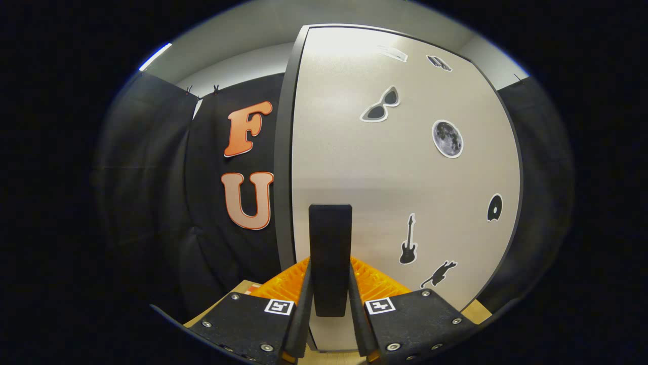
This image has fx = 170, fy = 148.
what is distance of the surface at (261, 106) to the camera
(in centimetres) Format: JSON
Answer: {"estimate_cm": 55.5}
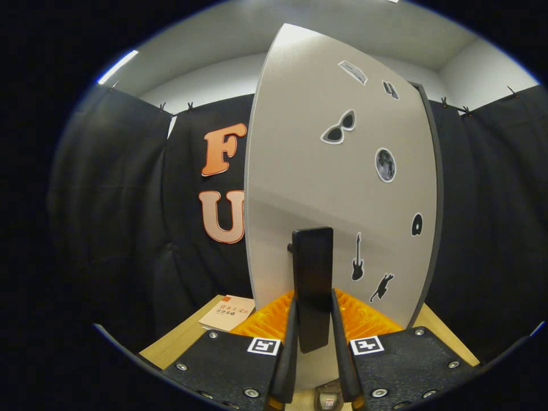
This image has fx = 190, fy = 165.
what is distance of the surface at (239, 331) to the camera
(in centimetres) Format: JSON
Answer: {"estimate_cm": 8.3}
